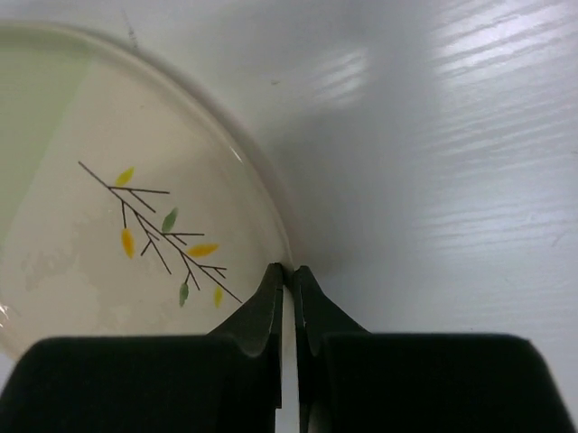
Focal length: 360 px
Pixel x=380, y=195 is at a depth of 5 in.
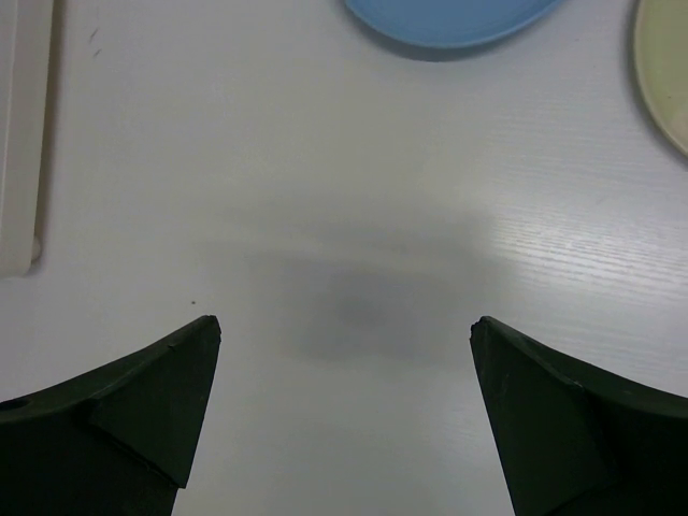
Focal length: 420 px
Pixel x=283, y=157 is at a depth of 13 in.
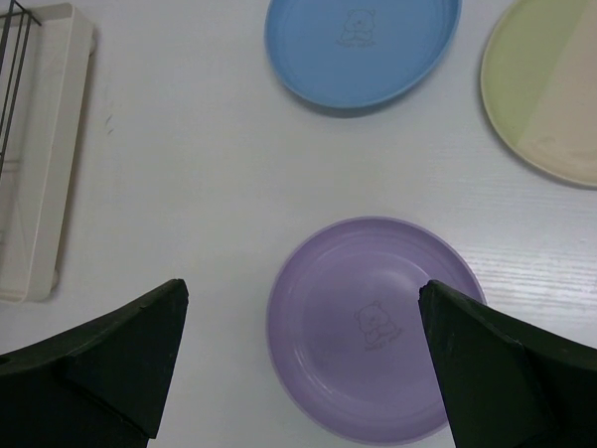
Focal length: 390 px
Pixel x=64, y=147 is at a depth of 19 in.
